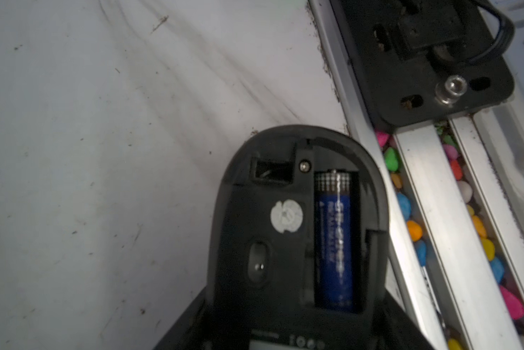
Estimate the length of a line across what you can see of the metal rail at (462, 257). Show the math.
Actual size: about 2.6 cm
Edges: (429, 271), (483, 249)
Apparent size = sqrt((483 - 429)^2 + (271 - 249)^2) = 58 px
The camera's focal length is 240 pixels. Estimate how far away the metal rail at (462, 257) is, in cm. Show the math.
Depth = focal length * actual size / apparent size = 240 * 2.6 / 58 = 10.8 cm
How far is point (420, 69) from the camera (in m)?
0.116
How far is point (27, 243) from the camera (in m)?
0.106
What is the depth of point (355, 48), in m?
0.118
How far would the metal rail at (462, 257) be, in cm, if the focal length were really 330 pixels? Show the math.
Depth = focal length * actual size / apparent size = 330 * 2.6 / 58 = 14.8 cm
